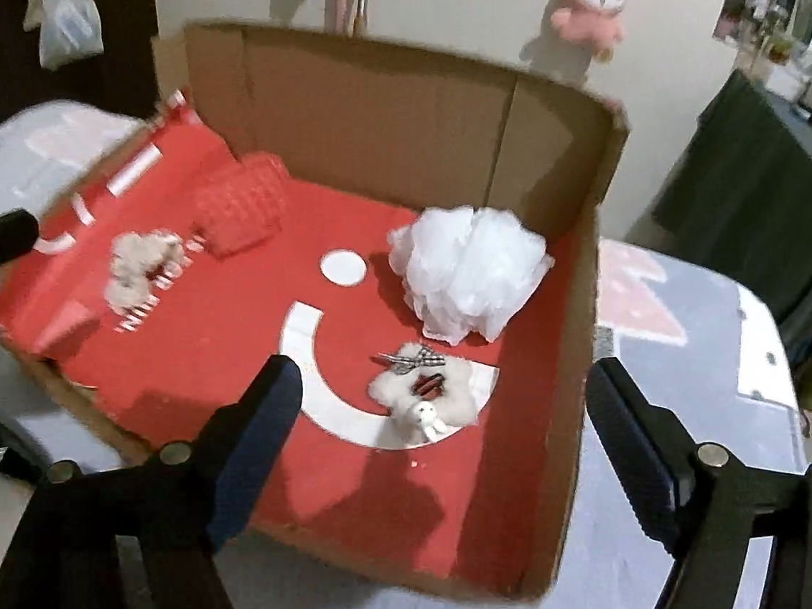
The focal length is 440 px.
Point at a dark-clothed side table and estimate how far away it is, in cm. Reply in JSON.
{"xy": [804, 218], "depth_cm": 57.3}
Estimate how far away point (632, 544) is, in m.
0.19
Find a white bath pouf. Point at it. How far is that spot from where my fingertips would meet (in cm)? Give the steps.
Where the fingertips would meet: at (444, 368), depth ~ 12.9 cm
White bath pouf: at (469, 275), depth ~ 25.1 cm
Ahead = object depth - fingertip depth = 25.1 - 12.9 = 12.2 cm
Right of the fingertips ~ 1.5 cm
Down from the fingertips ~ -2.0 cm
Straight-line distance = sqrt(ahead**2 + right**2 + down**2) = sqrt(12.2**2 + 1.5**2 + (-2.0)**2) = 12.5 cm
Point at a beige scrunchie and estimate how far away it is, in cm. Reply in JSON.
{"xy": [134, 268], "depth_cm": 24.7}
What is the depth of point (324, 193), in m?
0.36
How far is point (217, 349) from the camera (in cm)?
24.5
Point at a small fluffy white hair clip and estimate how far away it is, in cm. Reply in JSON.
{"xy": [423, 395], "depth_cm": 23.7}
